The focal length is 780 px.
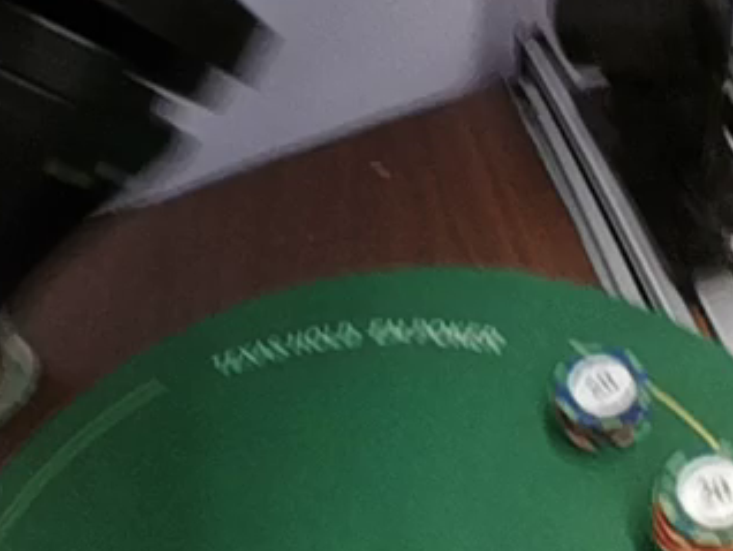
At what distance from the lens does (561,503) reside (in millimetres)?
298

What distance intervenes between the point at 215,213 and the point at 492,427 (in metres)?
0.275

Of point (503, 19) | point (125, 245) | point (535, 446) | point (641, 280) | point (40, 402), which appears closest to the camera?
point (535, 446)

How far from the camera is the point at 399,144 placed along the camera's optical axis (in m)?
0.520

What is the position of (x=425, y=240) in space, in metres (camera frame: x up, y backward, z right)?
(0.020, -0.441, 0.033)

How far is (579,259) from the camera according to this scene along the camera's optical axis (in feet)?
1.291

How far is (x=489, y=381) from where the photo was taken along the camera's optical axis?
1.159ft

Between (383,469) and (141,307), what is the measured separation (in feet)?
0.712

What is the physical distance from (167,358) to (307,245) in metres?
0.109

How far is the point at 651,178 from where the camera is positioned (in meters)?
0.404

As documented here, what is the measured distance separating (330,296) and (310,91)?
0.802 feet

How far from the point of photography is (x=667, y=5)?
1.016 ft

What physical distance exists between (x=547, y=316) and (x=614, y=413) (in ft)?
0.265

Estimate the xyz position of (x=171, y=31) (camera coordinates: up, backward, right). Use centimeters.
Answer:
(4.2, -12.6, -3.4)

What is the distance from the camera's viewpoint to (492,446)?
328 mm

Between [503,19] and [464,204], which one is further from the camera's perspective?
[503,19]

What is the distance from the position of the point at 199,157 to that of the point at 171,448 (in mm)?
278

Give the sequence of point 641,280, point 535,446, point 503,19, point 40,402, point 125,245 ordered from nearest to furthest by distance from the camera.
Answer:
point 535,446
point 641,280
point 40,402
point 125,245
point 503,19

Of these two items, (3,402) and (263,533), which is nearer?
(263,533)

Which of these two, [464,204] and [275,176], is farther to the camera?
[275,176]

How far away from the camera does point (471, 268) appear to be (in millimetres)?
410

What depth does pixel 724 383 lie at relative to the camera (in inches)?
12.15

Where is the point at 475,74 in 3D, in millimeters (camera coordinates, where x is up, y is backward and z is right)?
(148, -557, 81)
